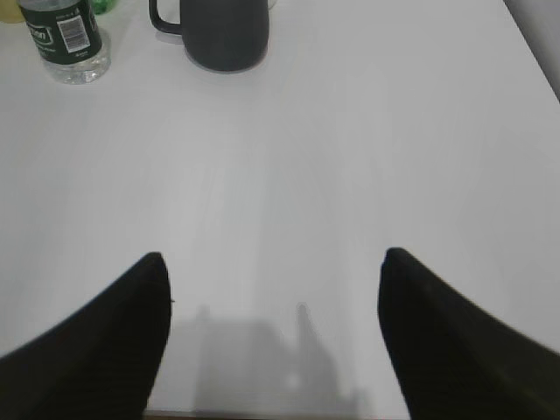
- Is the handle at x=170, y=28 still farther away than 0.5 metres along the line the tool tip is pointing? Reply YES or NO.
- NO
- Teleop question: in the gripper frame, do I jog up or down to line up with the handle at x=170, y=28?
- Up
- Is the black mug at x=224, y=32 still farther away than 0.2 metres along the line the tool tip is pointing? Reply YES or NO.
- YES
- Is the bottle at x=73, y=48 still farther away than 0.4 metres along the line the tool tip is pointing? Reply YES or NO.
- NO
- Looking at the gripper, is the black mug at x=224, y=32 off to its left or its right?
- Left
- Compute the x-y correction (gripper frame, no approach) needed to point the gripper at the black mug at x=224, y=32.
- Left 0.043 metres, up 0.044 metres
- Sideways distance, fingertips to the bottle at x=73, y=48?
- Left 0.173 metres
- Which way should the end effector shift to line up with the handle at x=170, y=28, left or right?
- Left
